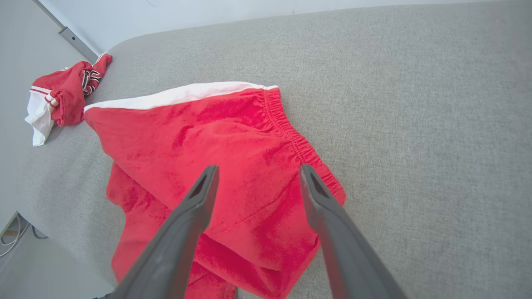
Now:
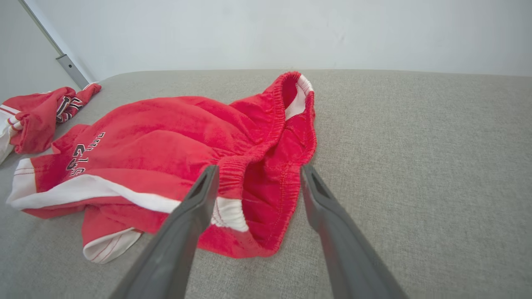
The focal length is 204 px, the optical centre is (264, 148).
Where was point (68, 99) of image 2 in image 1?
[87, 72]
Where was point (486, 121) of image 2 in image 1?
[472, 53]
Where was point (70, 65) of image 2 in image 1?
[73, 38]
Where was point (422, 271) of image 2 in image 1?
[390, 179]
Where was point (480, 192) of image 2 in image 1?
[449, 118]
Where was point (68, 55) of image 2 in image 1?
[69, 28]
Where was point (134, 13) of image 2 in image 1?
out of view
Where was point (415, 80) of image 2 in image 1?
[412, 15]
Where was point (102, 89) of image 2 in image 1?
[113, 58]
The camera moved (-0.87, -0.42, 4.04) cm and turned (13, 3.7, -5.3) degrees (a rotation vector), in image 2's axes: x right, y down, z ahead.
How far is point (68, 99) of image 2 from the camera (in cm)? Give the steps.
Same point in image 1: (87, 72)
Lens distortion: too large to triangulate
Depth ~ 35.5 cm
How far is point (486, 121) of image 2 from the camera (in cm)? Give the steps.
Same point in image 1: (472, 53)
Lens distortion: too large to triangulate
Depth ~ 19.2 cm
